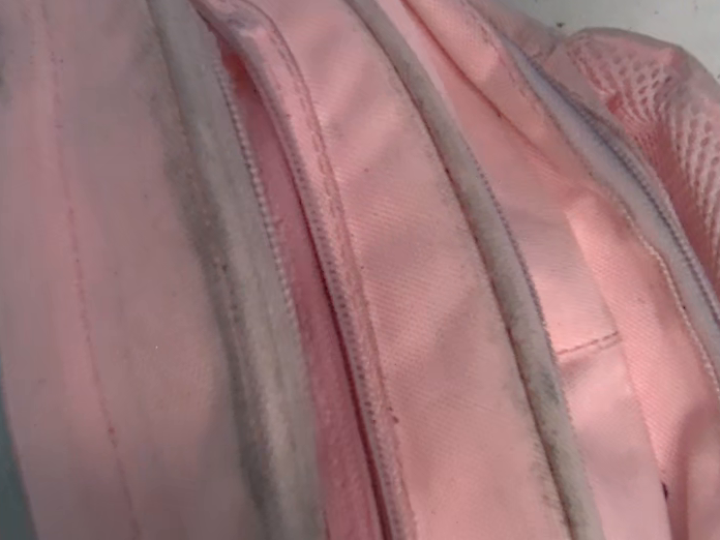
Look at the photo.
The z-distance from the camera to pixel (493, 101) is 150mm.
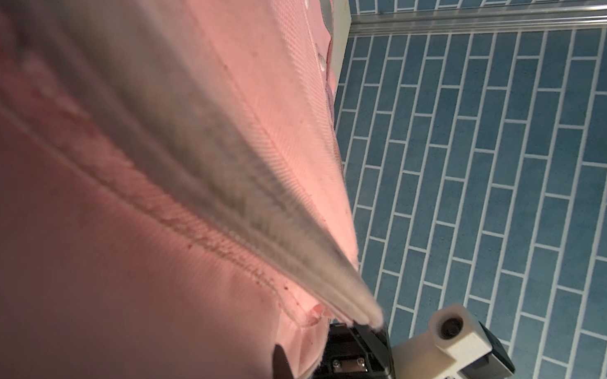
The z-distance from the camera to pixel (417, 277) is 663mm.
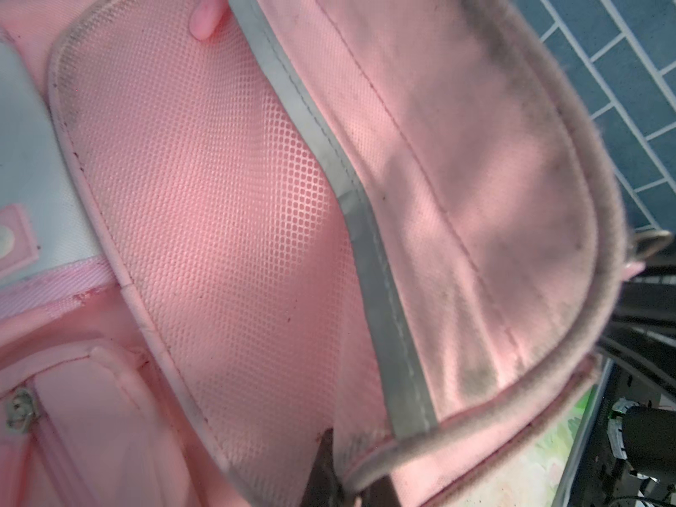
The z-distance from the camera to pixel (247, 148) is 111mm.
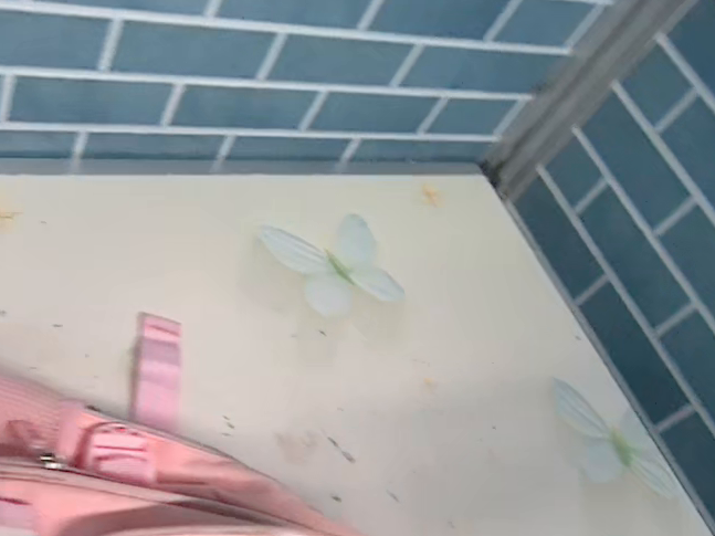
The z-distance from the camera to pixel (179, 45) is 544mm.
